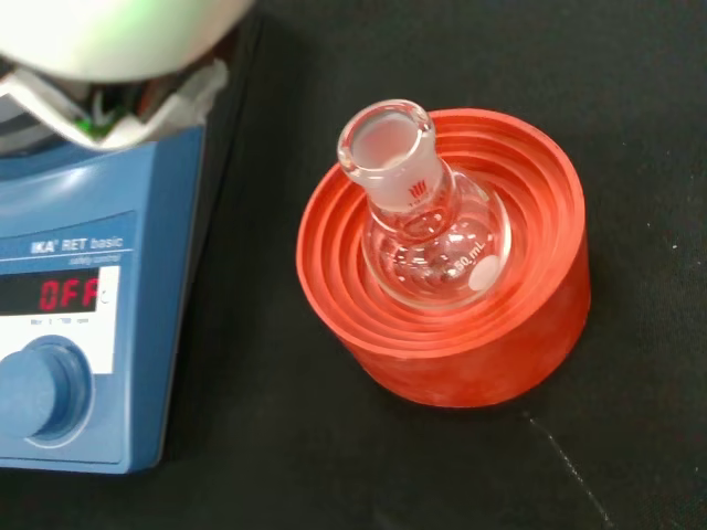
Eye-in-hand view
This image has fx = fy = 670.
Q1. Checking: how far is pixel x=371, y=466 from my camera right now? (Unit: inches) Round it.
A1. 9in

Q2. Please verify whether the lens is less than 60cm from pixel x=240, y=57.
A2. yep

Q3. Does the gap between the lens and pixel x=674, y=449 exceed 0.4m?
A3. nope

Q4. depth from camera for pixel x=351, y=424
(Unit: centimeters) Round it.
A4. 24cm

